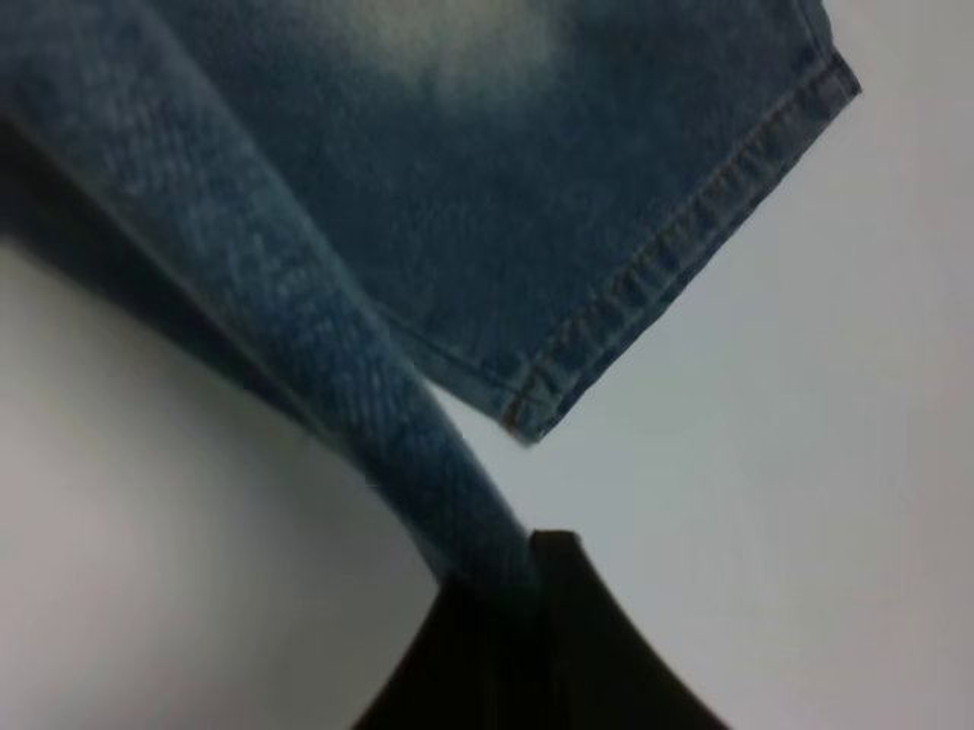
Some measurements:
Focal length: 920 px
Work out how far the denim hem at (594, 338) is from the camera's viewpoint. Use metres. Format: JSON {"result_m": 0.336}
